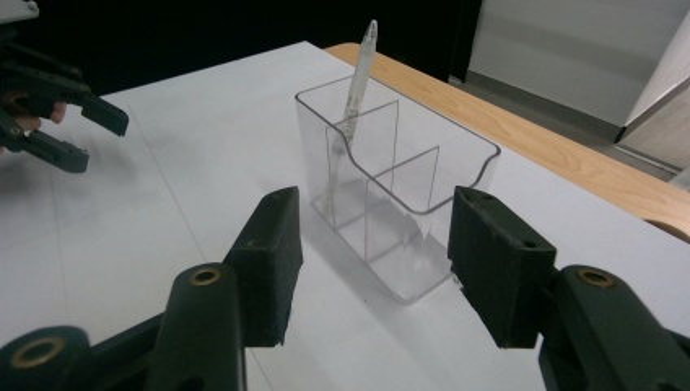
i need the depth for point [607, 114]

~56.3 in

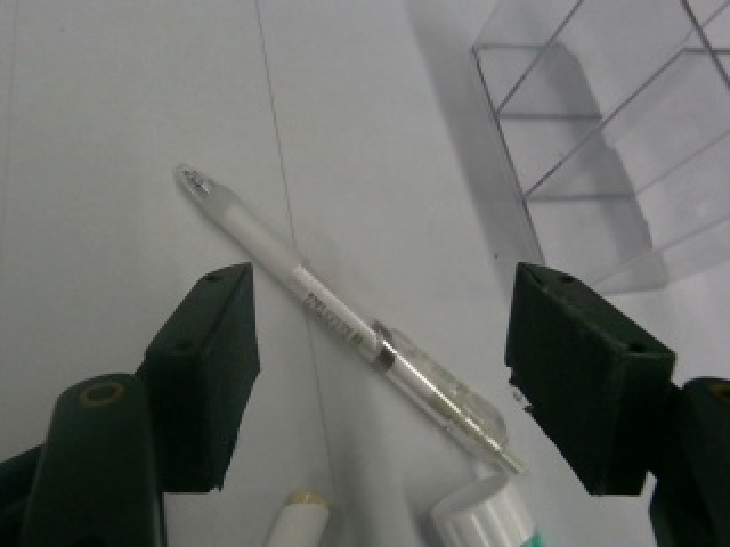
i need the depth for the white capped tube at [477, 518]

~5.2 in

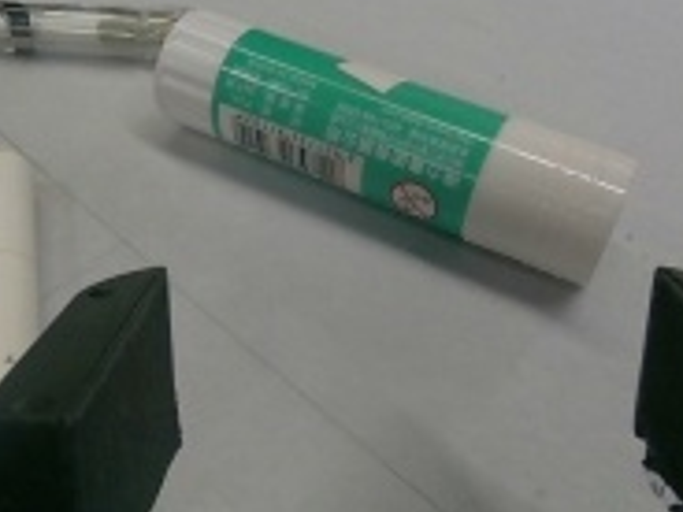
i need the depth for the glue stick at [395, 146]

~6.1 in

